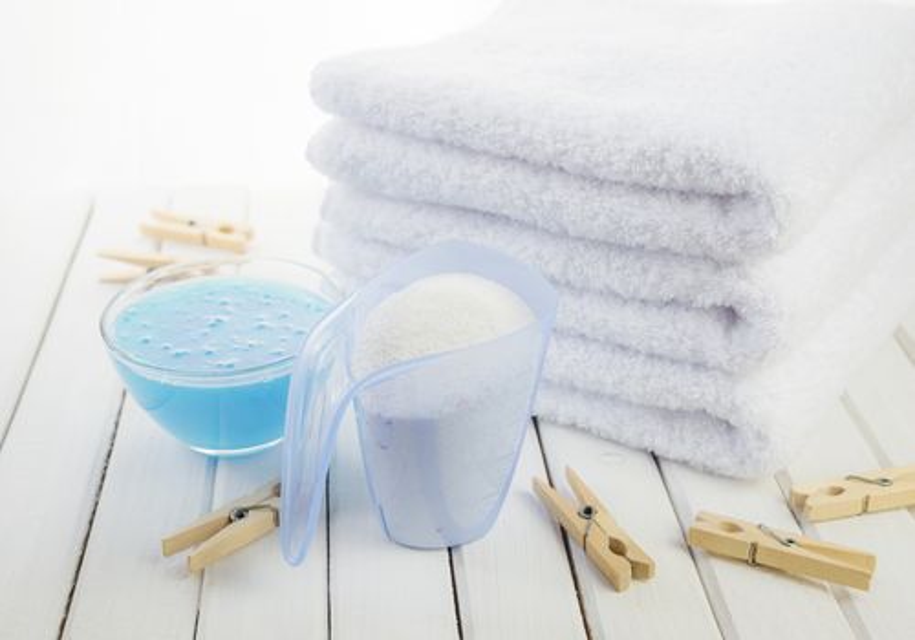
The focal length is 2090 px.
Q: How much jaw opening does the white washing powder at x=445, y=405 require? [meters] Reply in plain English.
A: I'd estimate 0.065 m.
Q: Tell me how wide the plastic measuring cup is. [meters] Reply in plain English.
A: Best guess: 0.098 m.
Q: Can u tell how long the white washing powder at x=445, y=405 is
[meters] Reply in plain English.
A: About 0.106 m, I think.
Q: Does the glass bowl at x=216, y=346 fit in 0.2 m of space side to side? Yes or no?
A: Yes
